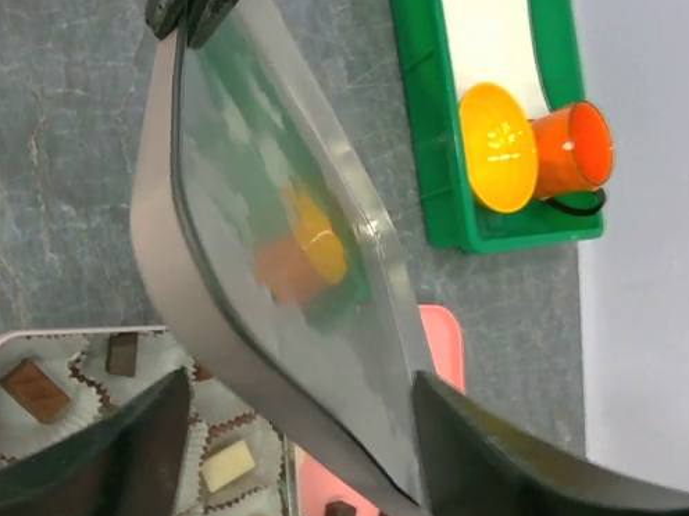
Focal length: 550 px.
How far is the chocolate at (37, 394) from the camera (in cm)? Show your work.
Real size ≈ 3.6 cm
Edge pixels: (12, 369), (57, 414)
Size in pixels = √((57 − 12)² + (414 − 369)²) = 64 px
Depth = focal length × real size / size in pixels = 550 × 3.6 / 64 = 30.9 cm
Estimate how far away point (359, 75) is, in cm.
49.4
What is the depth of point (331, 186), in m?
0.25
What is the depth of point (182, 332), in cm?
8.0
